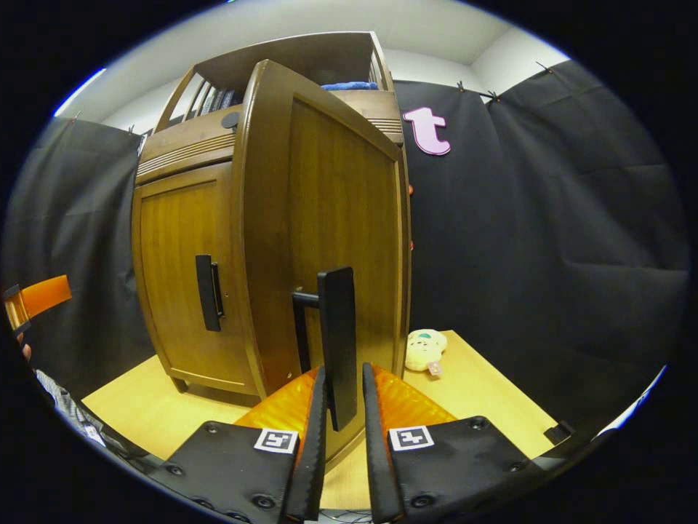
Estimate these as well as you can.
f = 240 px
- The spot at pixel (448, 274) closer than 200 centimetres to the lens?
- Yes
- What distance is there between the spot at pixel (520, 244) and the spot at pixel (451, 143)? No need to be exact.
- 59 centimetres
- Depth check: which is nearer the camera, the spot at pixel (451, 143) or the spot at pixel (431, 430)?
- The spot at pixel (431, 430)
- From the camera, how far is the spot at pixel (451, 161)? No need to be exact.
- 84 centimetres
